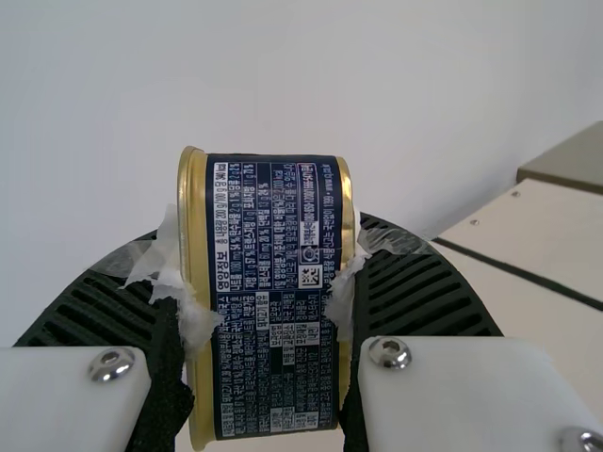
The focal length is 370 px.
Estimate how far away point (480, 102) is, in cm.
56.5
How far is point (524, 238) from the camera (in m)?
0.56
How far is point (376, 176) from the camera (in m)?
0.49
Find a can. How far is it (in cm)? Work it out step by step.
Position in the image: (267, 220)
Endpoints: (263, 155), (276, 433)
Size in pixels = √((276 − 263)² + (433 − 155)²) = 278 px
Real size ≈ 8.1 cm
Distance = focal length × real size / size in pixels = 370 × 8.1 / 278 = 10.8 cm
